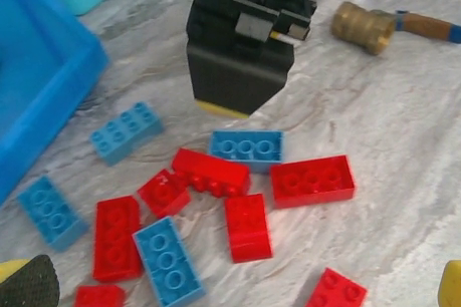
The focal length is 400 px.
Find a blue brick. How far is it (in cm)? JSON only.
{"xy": [169, 267], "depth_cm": 29.0}
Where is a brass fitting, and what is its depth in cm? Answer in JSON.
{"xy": [359, 26], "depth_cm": 39.5}
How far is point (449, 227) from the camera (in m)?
0.301
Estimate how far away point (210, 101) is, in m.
0.241
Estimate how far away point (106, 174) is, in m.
0.370
